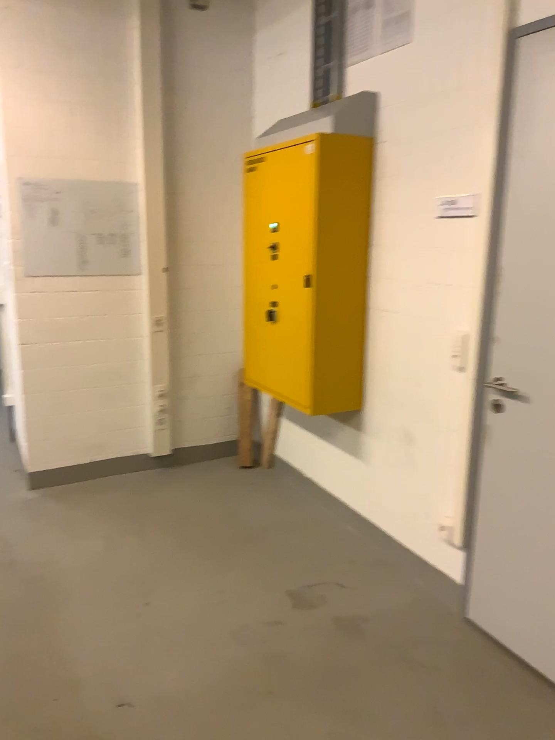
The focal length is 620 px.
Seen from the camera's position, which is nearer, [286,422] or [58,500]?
[58,500]

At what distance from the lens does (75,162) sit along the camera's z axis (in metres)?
3.50

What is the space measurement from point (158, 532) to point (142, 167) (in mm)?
2083

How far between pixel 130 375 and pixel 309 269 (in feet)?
5.20

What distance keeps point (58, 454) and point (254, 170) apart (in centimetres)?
207

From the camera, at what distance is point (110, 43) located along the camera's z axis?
3465mm

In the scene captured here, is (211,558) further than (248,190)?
No

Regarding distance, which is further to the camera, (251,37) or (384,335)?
(251,37)

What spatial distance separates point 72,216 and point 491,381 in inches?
98.8

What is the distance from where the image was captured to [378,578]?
2.81 meters

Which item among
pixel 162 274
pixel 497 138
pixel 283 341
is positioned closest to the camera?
pixel 497 138

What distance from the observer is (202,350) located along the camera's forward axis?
13.4 feet

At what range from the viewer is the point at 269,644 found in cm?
235

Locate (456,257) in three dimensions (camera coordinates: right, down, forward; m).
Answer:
(0.72, -0.42, 2.45)

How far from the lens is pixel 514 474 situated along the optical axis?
2.25m

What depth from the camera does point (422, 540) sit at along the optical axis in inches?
111

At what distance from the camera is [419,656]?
2.30 m

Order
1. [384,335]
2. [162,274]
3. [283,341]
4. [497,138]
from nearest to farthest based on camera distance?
[497,138] → [384,335] → [283,341] → [162,274]

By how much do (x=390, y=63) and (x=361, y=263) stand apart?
0.88m

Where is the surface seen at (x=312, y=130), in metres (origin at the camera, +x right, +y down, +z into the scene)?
(0.17, -1.10, 2.93)

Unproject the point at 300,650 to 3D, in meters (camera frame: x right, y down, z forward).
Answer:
(0.09, 1.09, 2.33)

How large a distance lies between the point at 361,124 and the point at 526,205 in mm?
1027

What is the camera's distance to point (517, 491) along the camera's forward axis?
7.36 feet
